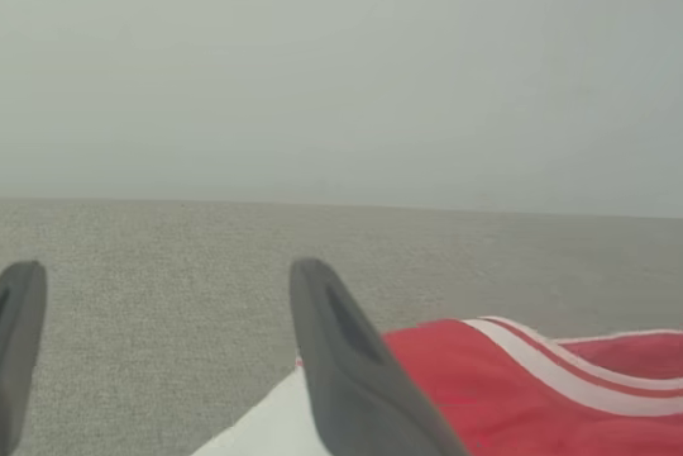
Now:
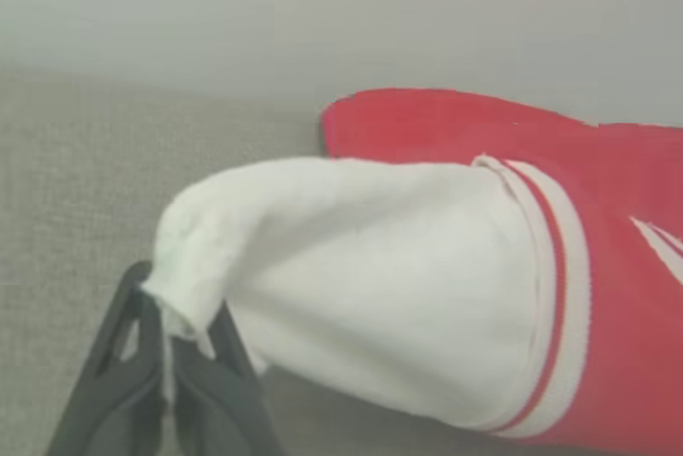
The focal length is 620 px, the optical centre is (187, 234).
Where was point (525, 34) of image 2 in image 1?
[306, 110]
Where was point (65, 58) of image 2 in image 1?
out of view
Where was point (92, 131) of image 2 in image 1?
out of view
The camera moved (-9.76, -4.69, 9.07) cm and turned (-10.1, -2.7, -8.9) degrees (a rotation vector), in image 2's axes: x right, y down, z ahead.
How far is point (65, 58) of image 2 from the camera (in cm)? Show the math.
In image 1: out of view, so can't triangulate
Estimated depth ~ 49.3 cm
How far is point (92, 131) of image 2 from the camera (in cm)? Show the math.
In image 1: out of view, so can't triangulate
Estimated depth ~ 29.3 cm
